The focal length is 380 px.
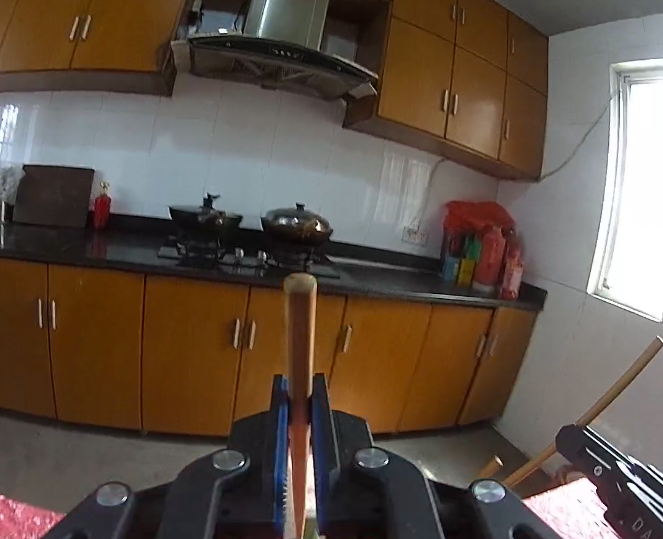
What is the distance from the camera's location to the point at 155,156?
5.288ft

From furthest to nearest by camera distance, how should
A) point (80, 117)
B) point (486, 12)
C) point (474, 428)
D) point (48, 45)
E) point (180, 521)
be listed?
point (474, 428) > point (486, 12) > point (80, 117) > point (48, 45) > point (180, 521)

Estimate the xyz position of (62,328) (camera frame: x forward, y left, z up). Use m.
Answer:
(1.109, 0.971, -0.200)

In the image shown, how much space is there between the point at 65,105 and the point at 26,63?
40.4 cm

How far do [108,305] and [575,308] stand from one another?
82.28 inches

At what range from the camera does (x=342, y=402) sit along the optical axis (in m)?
1.564

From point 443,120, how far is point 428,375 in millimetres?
1202

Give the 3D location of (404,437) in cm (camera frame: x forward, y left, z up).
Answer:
(177.3, -38.4, -84.8)

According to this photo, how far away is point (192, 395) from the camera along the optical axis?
133.6 centimetres

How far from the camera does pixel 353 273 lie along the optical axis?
5.575ft

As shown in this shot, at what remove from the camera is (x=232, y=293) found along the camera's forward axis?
4.282 feet

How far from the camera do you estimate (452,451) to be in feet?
5.580

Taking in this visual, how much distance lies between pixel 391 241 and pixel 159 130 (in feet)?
4.466

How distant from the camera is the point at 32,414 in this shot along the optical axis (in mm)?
1117

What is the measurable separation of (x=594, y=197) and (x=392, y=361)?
4.392 ft

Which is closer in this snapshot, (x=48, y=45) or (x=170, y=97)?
(x=48, y=45)

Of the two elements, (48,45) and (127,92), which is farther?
(127,92)

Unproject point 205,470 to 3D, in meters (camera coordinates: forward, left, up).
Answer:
(0.067, 0.025, -0.041)

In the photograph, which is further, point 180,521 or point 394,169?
point 394,169

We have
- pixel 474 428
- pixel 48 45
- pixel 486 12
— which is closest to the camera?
pixel 48 45

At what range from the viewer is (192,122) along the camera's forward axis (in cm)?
163.9

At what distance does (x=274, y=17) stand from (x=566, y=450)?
1.730 m

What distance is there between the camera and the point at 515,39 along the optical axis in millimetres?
1704
